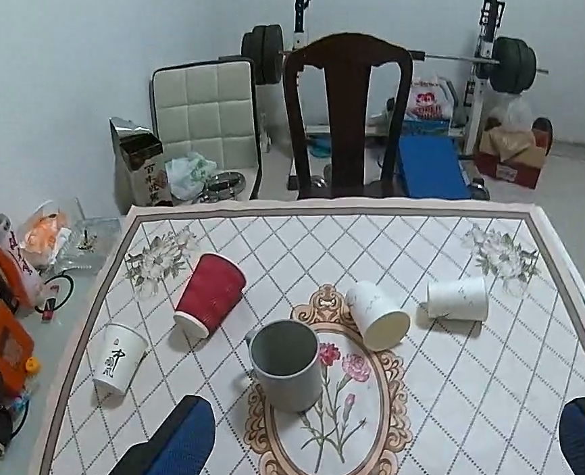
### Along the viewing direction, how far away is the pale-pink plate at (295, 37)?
not visible

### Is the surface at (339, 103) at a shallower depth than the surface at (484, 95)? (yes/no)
yes

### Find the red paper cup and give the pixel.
(209, 293)

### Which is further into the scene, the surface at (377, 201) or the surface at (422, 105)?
the surface at (422, 105)

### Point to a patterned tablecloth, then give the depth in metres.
(457, 430), 0.47 metres

